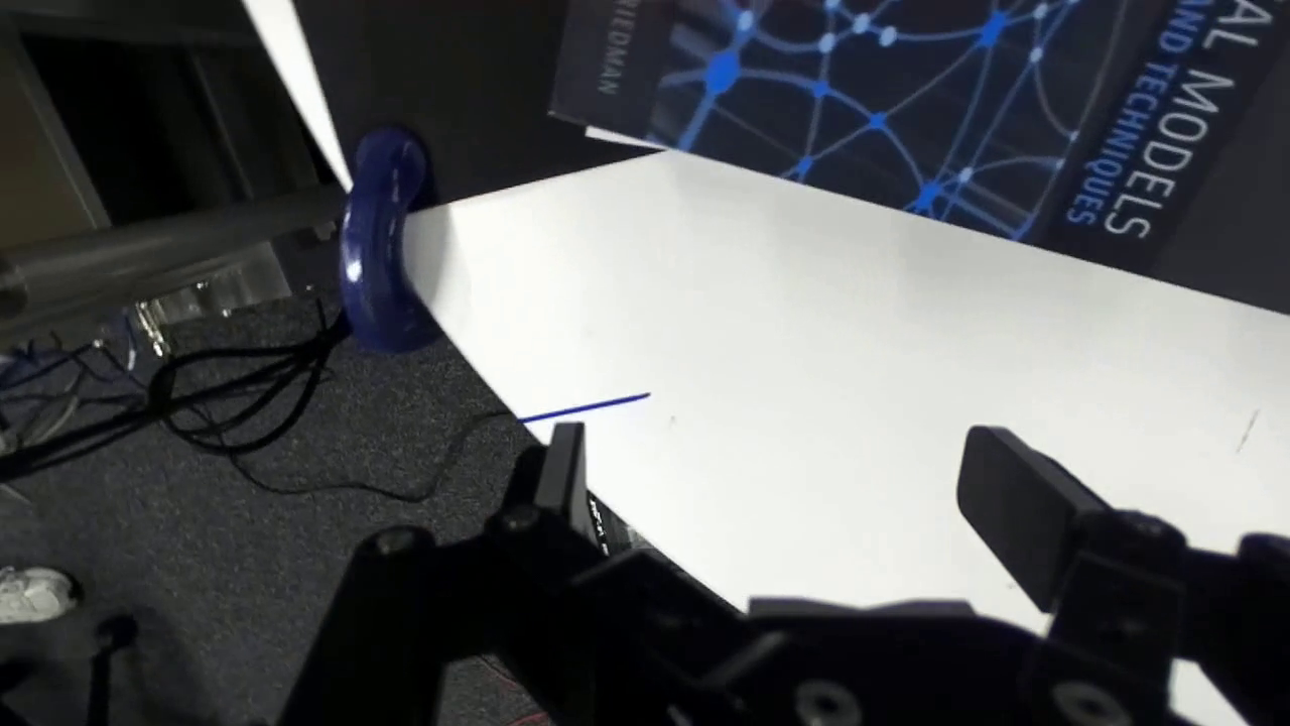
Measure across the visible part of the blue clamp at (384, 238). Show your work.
Physical size ≈ 9.4 cm
Opposite edges: (376, 130), (394, 352)
Size in pixels = √((394 - 376)² + (352 - 130)²) = 223 px
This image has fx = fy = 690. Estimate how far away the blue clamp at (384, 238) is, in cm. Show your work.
Depth = focal length × physical size / size in pixels = 690 × 9.4 / 223 = 29.1 cm
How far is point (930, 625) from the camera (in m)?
0.09
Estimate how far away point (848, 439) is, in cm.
30.9
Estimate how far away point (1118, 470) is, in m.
0.30
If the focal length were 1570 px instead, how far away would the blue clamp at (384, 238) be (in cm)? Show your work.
Depth = focal length × physical size / size in pixels = 1570 × 9.4 / 223 = 66.2 cm
